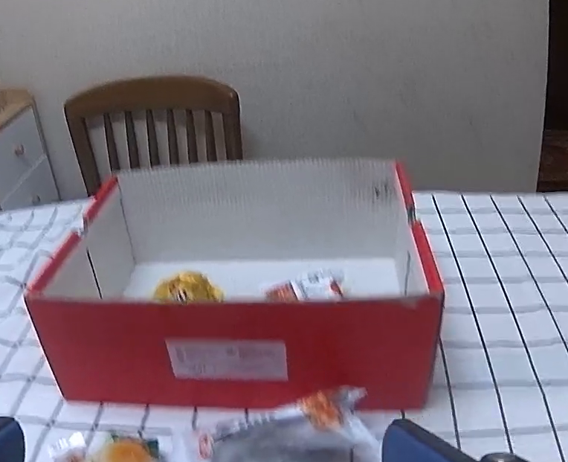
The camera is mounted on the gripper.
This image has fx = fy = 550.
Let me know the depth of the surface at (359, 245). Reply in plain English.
The depth of the surface at (359, 245) is 542 millimetres.
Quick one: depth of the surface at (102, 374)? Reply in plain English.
Along the camera's viewing axis, the surface at (102, 374) is 376 millimetres out.
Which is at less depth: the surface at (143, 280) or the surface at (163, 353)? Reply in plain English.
Of the two, the surface at (143, 280) and the surface at (163, 353), the one nearest the camera is the surface at (163, 353).
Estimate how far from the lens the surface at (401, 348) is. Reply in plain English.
From the lens, the surface at (401, 348) is about 342 millimetres away.
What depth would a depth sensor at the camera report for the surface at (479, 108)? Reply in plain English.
Looking through the camera, the surface at (479, 108) is about 1288 millimetres away.
